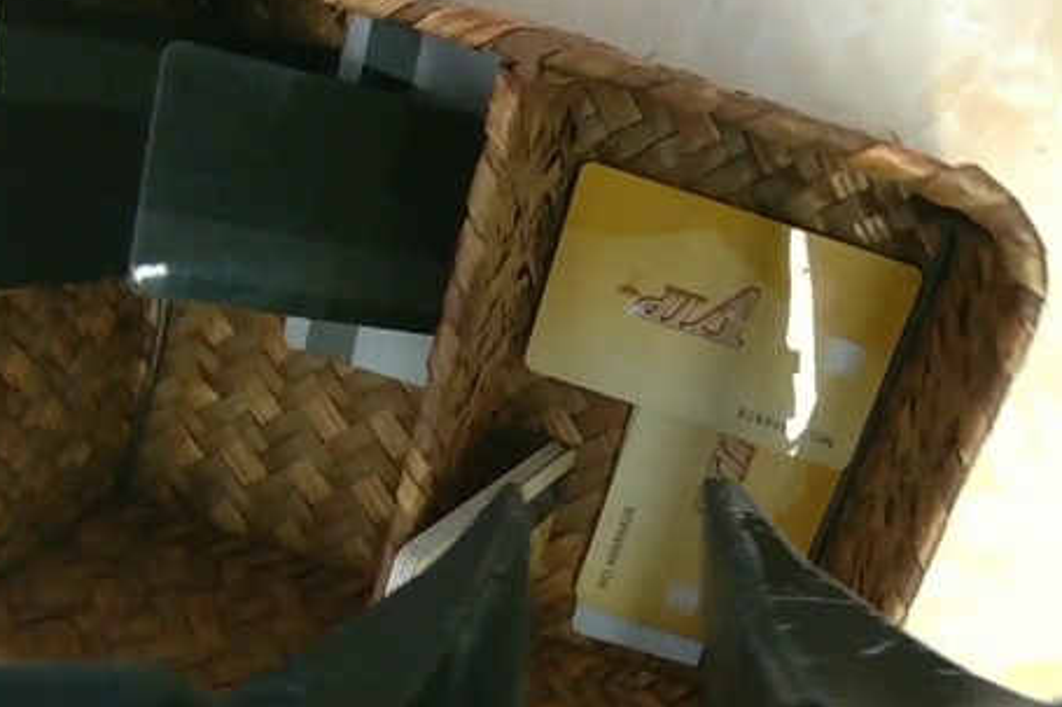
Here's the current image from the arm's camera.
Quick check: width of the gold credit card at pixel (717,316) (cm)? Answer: 5.4 centimetres.
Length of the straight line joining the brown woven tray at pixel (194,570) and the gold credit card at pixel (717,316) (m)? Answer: 0.154 metres.
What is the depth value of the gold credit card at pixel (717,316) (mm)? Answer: 252 millimetres.
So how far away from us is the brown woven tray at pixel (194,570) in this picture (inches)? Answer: 10.6 inches.
